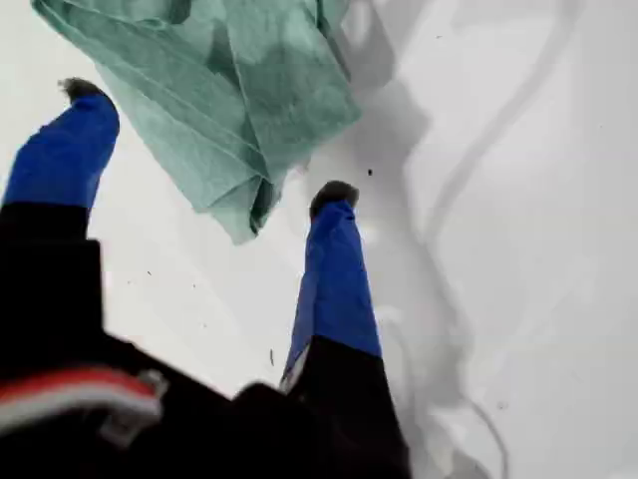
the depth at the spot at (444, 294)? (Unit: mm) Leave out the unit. 287
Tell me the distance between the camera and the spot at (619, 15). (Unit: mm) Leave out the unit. 203
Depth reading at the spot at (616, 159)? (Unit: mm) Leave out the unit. 223
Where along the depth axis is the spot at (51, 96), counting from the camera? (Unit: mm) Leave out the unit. 357
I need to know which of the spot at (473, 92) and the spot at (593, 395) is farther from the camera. spot at (593, 395)
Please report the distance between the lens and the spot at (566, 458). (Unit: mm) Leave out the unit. 299
